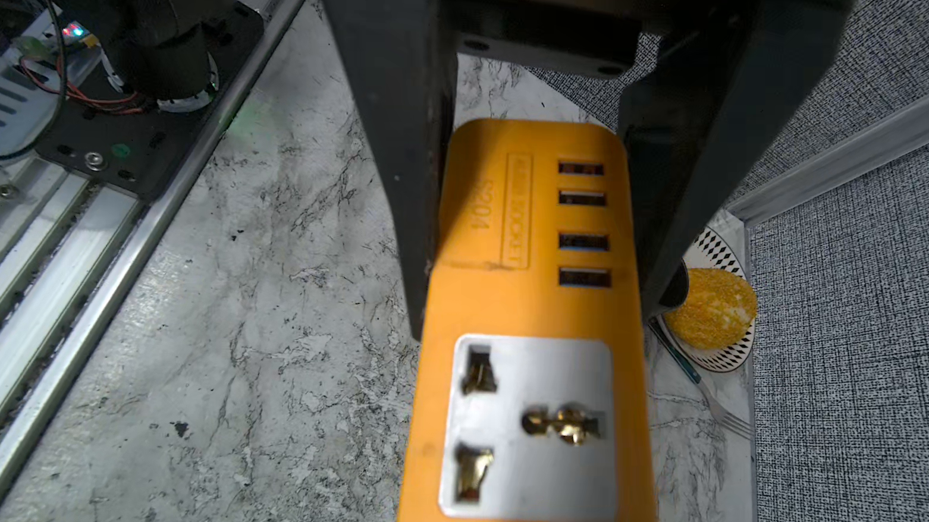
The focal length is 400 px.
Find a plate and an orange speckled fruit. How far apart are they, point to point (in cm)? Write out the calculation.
Plate: pixel (709, 252), depth ≈ 60.7 cm
Orange speckled fruit: pixel (713, 317), depth ≈ 50.2 cm
Difference across the image ≈ 10.3 cm
Depth difference = 60.7 - 50.2 = 10.5 cm
Straight-line distance = sqrt(difference across the image^2 + depth difference^2) = sqrt(10.3^2 + 10.5^2) = 14.7 cm
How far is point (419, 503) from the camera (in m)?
0.067
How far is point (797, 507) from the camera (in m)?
0.550
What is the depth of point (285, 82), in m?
0.377
